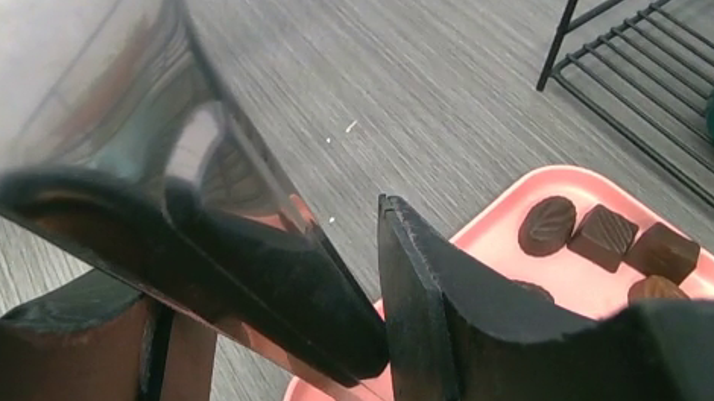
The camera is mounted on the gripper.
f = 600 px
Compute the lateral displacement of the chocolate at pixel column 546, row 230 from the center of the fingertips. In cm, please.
12.2 to the right

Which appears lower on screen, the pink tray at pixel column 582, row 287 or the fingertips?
the pink tray at pixel column 582, row 287

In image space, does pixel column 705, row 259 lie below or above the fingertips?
below

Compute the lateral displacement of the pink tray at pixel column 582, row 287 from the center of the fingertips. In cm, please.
13.9 to the right

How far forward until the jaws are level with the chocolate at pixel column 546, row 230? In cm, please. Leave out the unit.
7.9

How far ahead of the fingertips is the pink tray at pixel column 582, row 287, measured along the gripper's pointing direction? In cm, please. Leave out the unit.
5.3

